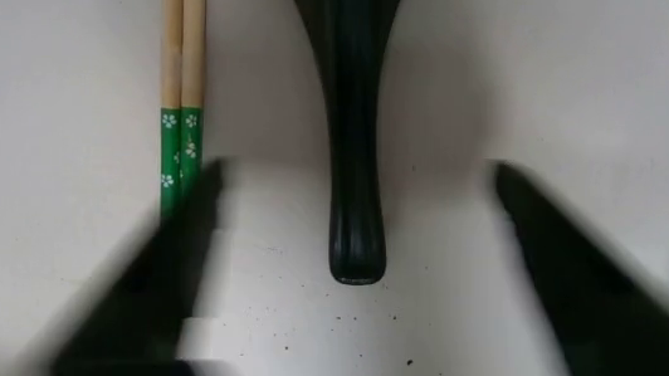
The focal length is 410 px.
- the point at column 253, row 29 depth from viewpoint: 6 in
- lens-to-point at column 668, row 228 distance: 6 in
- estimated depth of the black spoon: 5 in
